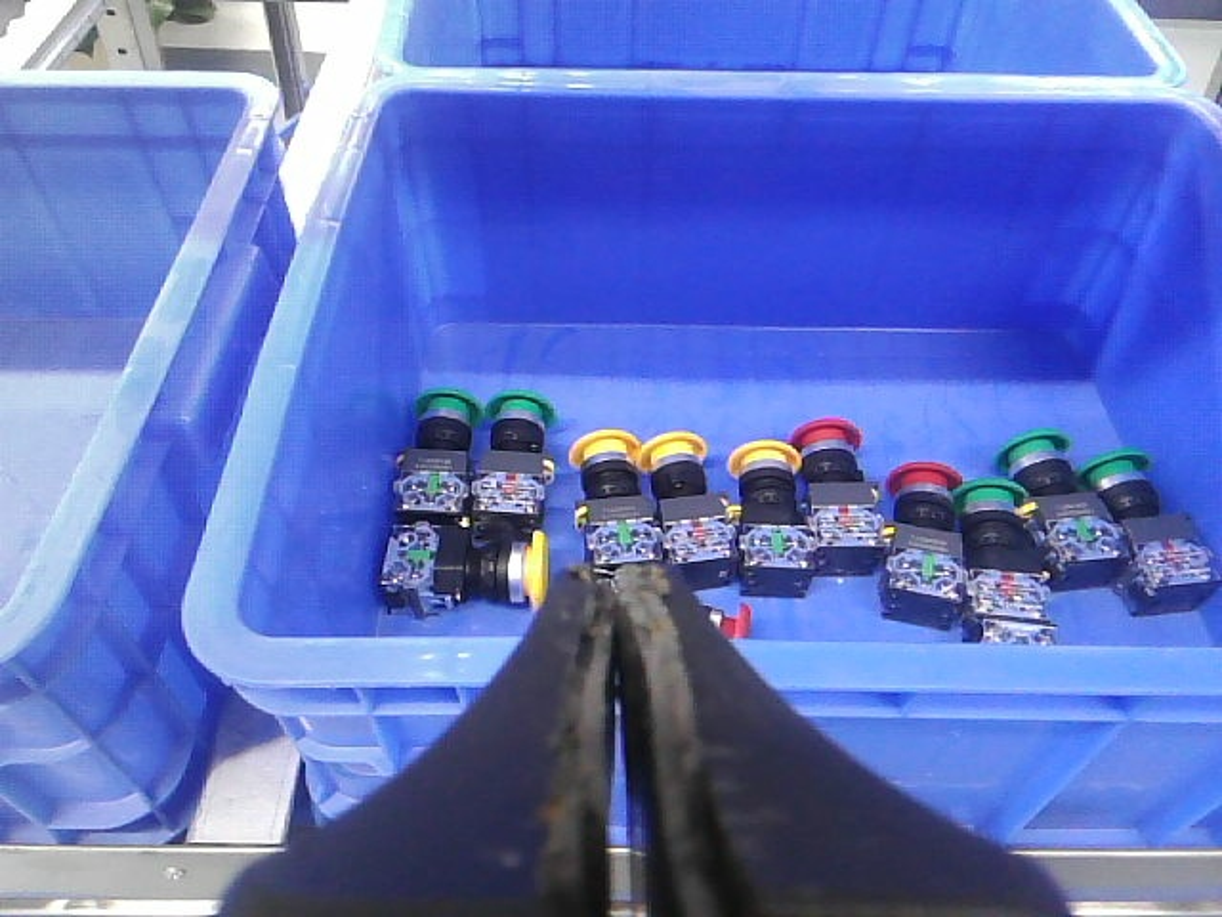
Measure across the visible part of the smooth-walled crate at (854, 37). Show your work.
Actual size ~ 42.9 cm
Edges: (384, 28), (1167, 42)
Size in pixels = sqrt((1167 - 384)**2 + (42 - 28)**2) = 783 px
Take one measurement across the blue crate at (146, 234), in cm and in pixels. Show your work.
Actual size ~ 34.6 cm
Edges: (146, 77), (146, 839)
Size in pixels = 839 - 77 = 762 px
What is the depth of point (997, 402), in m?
0.547
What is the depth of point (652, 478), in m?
0.480
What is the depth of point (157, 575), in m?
0.347
